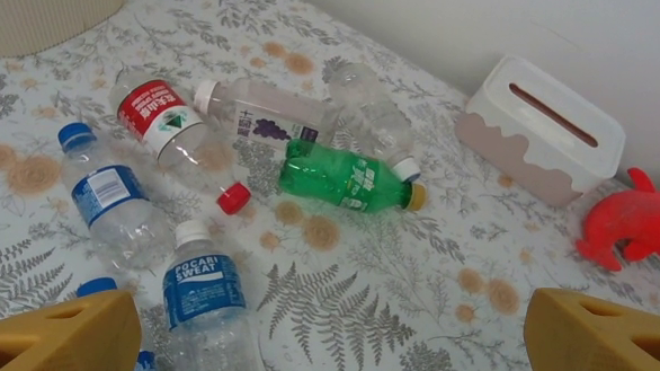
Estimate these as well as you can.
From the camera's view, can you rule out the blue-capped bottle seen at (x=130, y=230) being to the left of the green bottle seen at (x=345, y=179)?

no

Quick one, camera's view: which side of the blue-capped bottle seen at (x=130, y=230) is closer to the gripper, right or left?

right

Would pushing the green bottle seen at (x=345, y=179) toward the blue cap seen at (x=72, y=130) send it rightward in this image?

no

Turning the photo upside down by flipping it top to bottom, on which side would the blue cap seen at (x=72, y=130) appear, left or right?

left

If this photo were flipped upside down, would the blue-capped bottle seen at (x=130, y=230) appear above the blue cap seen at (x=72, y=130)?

yes

